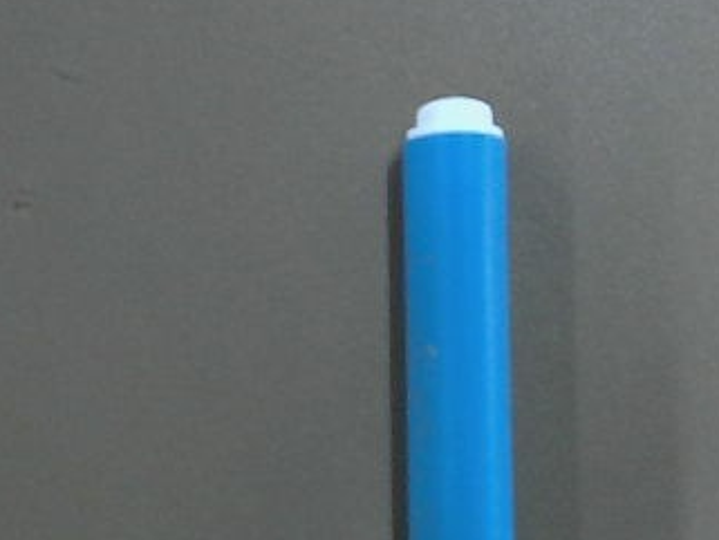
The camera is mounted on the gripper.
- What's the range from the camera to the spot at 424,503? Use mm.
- ~152 mm.
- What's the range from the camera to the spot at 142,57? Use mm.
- ~164 mm.
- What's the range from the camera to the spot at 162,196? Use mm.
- ~163 mm.
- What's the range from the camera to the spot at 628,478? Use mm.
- ~163 mm.
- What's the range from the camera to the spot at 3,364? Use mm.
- ~161 mm.
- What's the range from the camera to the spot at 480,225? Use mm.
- ~152 mm.
